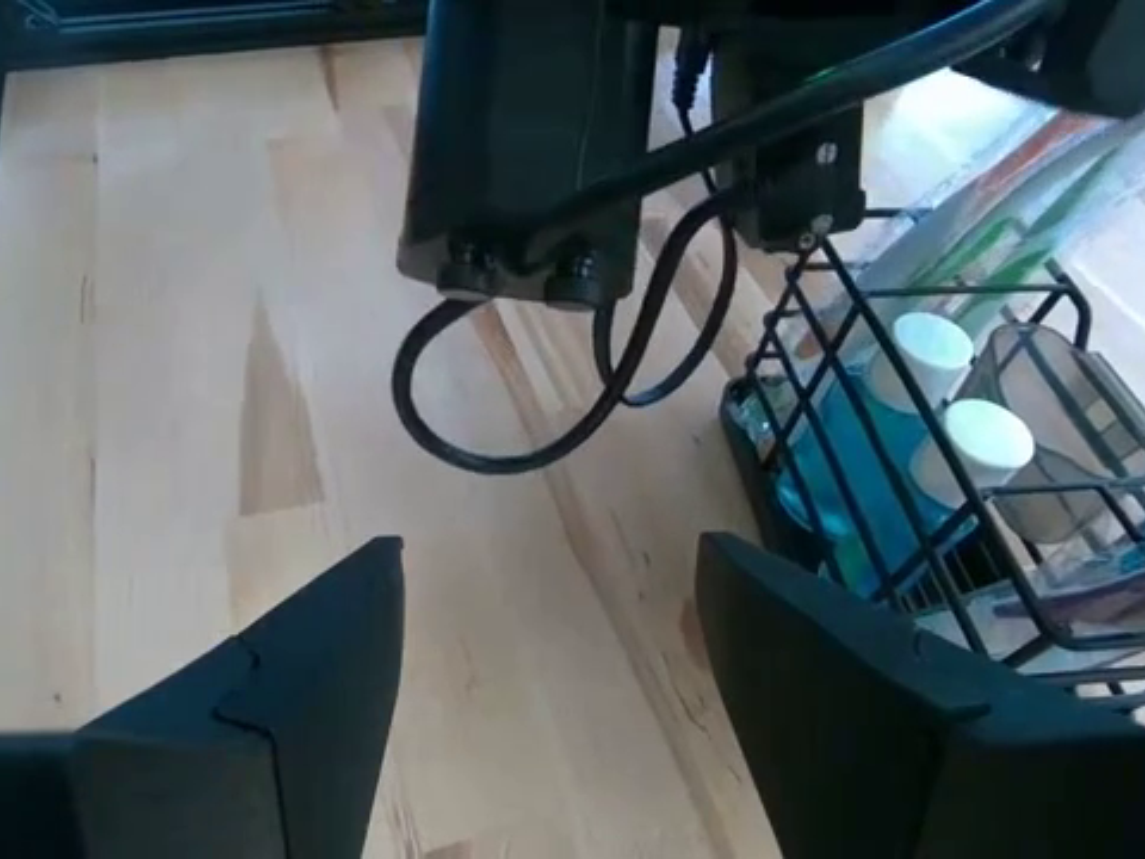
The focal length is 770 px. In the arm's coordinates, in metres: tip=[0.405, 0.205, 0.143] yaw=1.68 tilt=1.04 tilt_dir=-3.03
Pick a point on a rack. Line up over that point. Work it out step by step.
Rack: at (1129, 669)
Going straight down, the gripper lands at: (529, 816)
Gap right in the image ≈ 0.144 m
Gap up in the image ≈ 0.017 m
Image right, in the arm's axes = (cos(yaw), sin(yaw)) = (cos(1.68), sin(1.68)) = (-0.109, 0.994)
Image up, in the arm's axes = (-sin(yaw), cos(yaw)) = (-0.994, -0.109)
Move = gap right × image right + gap up × image up = 0.144 × (-0.109, 0.994) + 0.017 × (-0.994, -0.109) = (-0.033, 0.141) m
Target = tip + move = (0.405, 0.205) + (-0.033, 0.141) = (0.372, 0.346) m
Length of the move = √((-0.033)² + 0.141²) = 0.145 m
Lined up already (within 0.02 m)? 0.145 ≥ 0.02, so no
